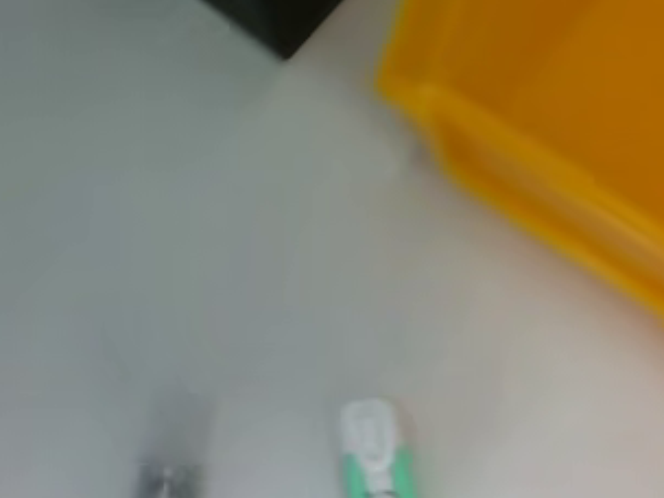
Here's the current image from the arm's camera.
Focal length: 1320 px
| which farther point (232, 302) or point (405, 81) | point (232, 302) |
| which farther point (188, 33) or point (597, 210) | point (188, 33) |
| range to point (483, 370) (centimetres) | 32.3 |
| distance between point (483, 370) and point (405, 81) (centimetres) | 8.1 |
| distance from camera to point (31, 455) (centimetres) | 32.7 |
| distance point (232, 475) to point (232, 302) (centimetres) | 4.2 |
